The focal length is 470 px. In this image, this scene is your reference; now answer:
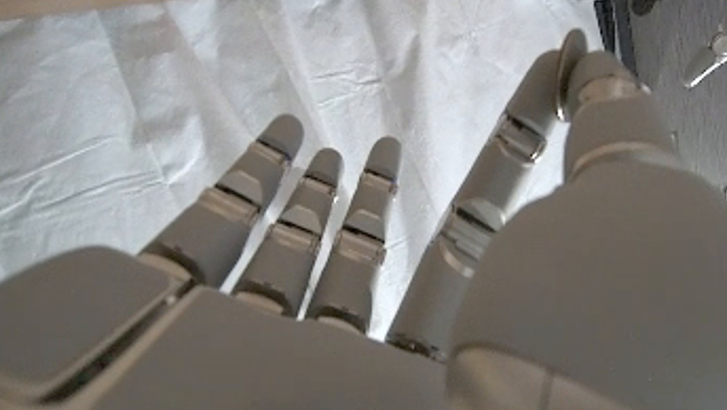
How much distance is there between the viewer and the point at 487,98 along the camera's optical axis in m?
0.83

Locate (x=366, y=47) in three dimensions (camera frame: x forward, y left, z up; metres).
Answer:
(0.742, -0.008, 0.230)

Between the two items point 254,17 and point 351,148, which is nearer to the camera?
point 254,17

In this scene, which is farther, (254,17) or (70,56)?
(254,17)

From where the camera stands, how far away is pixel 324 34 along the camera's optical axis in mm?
698

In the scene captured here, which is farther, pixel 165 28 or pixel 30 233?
pixel 165 28

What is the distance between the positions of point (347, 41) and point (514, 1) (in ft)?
1.19

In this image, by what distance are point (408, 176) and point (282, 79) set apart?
24.4 cm

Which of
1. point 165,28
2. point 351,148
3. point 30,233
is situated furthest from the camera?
point 351,148

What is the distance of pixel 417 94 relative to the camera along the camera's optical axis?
0.77 meters

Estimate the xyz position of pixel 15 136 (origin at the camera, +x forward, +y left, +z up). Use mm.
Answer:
(528, 363, 67)

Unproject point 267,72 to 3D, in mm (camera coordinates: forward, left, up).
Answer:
(663, 130, 169)

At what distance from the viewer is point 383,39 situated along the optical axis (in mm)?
751

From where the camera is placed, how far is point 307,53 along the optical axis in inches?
27.00

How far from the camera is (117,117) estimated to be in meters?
0.58

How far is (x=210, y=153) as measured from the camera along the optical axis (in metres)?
0.63

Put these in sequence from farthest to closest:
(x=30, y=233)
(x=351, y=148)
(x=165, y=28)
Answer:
1. (x=351, y=148)
2. (x=165, y=28)
3. (x=30, y=233)

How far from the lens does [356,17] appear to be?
72.4cm

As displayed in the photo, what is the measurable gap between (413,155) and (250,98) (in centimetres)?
26.8

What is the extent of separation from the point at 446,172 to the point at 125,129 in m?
0.47

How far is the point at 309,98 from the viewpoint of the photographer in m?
0.69

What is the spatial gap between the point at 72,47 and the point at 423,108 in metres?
0.48

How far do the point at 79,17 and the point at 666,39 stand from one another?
1.99m
